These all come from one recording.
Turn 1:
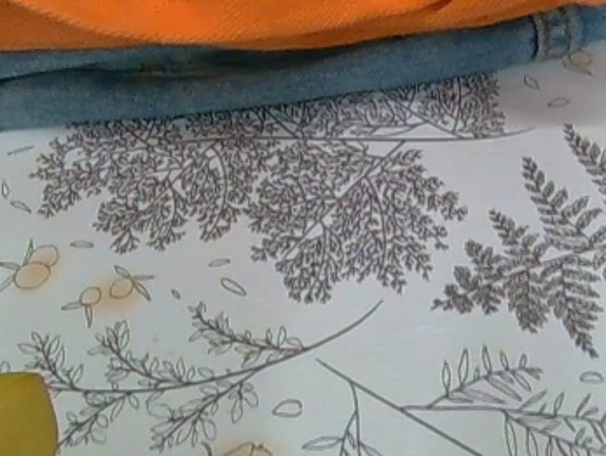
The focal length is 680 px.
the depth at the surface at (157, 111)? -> From where the picture was taken, the surface at (157, 111) is about 233 millimetres away.
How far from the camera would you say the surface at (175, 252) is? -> The surface at (175, 252) has a depth from the camera of 204 millimetres.
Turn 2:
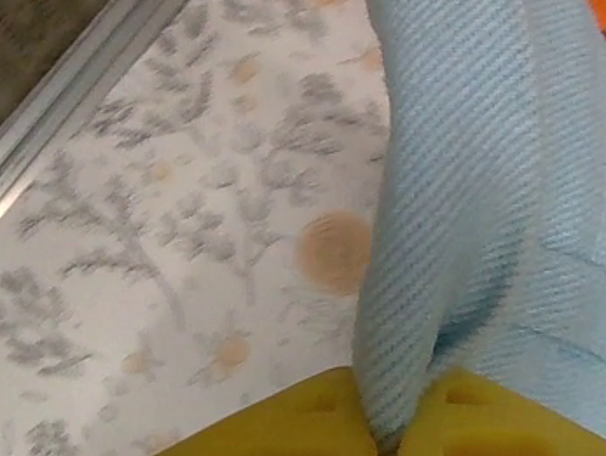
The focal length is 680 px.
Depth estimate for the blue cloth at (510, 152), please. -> The depth at the blue cloth at (510, 152) is 78 millimetres.
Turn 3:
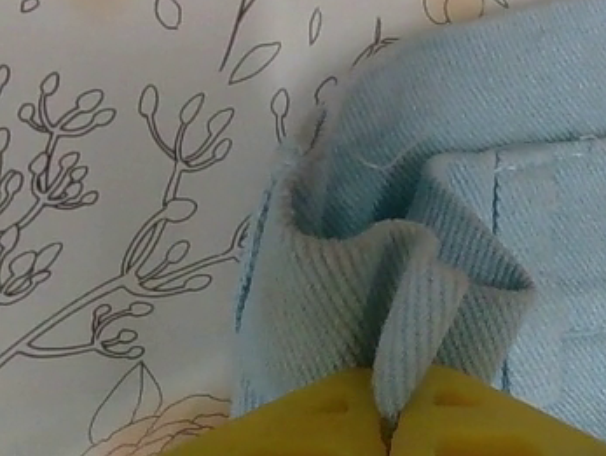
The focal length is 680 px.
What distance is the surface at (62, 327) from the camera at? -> From the viewpoint of this photo, the surface at (62, 327) is 123 millimetres away.
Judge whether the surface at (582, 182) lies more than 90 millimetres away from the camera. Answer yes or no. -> yes
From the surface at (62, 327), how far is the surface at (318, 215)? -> Measured point to point, the surface at (62, 327) and the surface at (318, 215) are 48 millimetres apart.
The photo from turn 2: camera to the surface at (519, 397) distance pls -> Measured from the camera, the surface at (519, 397) is 80 millimetres away.
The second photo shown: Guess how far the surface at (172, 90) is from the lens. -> The surface at (172, 90) is at a depth of 351 millimetres.
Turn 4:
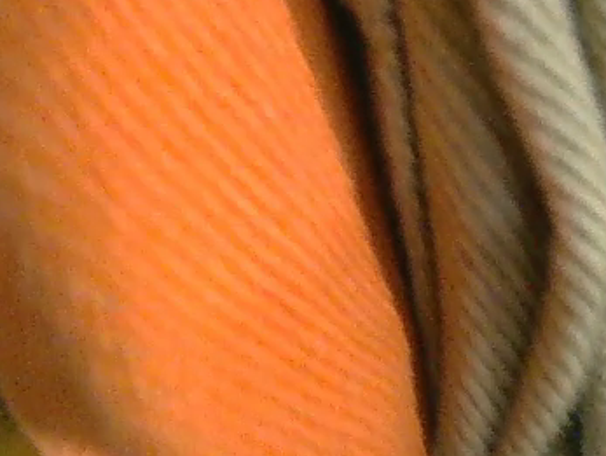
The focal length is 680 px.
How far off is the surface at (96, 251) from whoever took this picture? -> The estimated depth of the surface at (96, 251) from the camera is 46 millimetres.
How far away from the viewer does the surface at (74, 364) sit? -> Relative to the camera, the surface at (74, 364) sits at a depth of 51 millimetres.
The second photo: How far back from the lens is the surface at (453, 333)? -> Measured from the camera, the surface at (453, 333) is 89 millimetres away.
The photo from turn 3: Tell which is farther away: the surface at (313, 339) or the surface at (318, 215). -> Depth comparison of the surface at (313, 339) and the surface at (318, 215): the farther is the surface at (318, 215).
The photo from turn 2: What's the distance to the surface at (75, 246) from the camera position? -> In camera coordinates, the surface at (75, 246) has a depth of 332 millimetres.
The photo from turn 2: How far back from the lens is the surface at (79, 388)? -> The range from the camera to the surface at (79, 388) is 318 millimetres.
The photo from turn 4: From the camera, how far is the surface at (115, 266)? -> The z-distance from the camera to the surface at (115, 266) is 46 millimetres.
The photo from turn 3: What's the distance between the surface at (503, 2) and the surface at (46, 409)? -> distance from the surface at (503, 2) to the surface at (46, 409) is roughly 115 millimetres
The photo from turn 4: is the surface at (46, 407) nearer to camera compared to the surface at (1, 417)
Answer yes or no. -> yes
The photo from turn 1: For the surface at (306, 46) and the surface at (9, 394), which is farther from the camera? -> Comparing how far the surface at (306, 46) and the surface at (9, 394) are from the camera, the farther is the surface at (306, 46).
